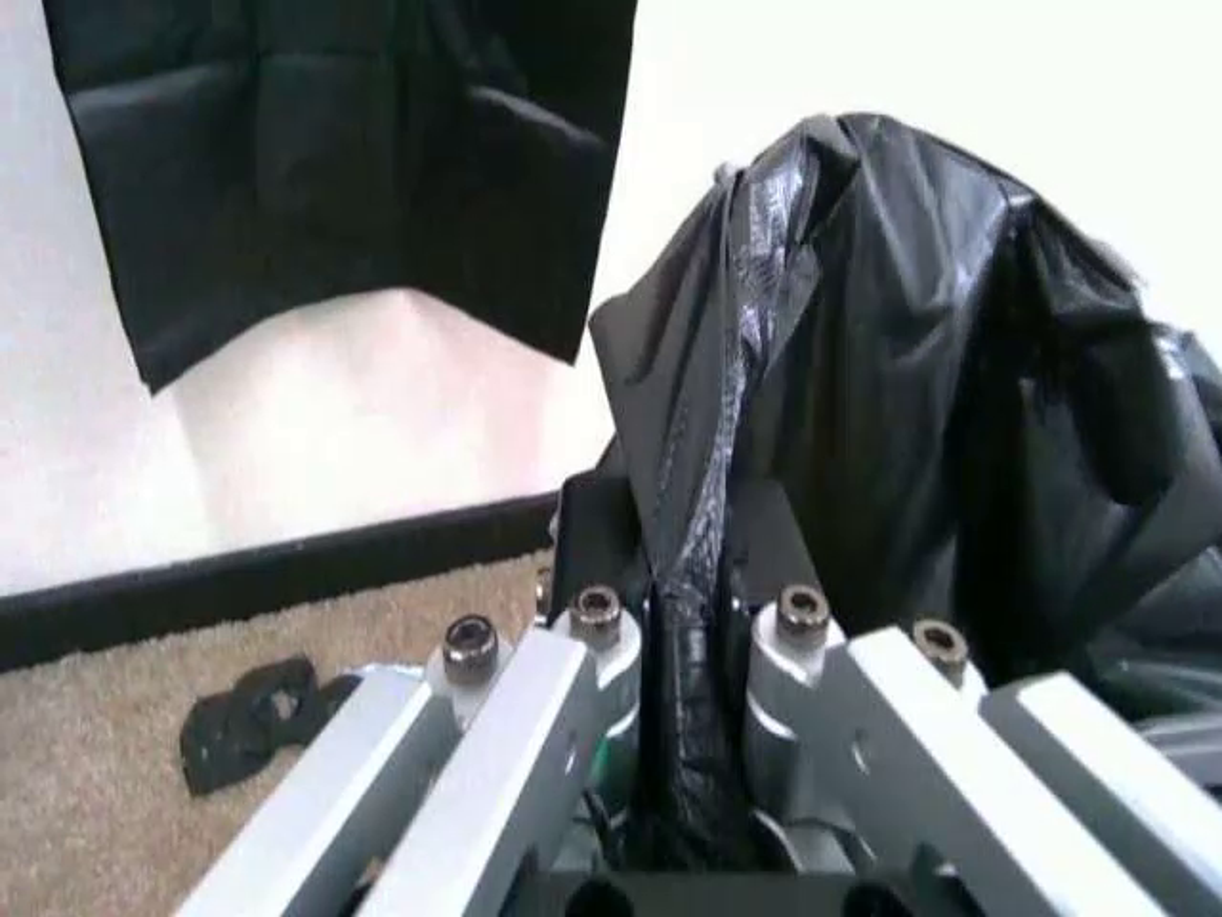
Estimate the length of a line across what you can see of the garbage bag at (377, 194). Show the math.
Actual span ~ 25.5 cm
Opposite edges: (92, 194), (608, 194)
Span in pixels = 608 - 92 = 516 px
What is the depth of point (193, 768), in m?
0.415
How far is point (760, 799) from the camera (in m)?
0.090
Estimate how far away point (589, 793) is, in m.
0.088
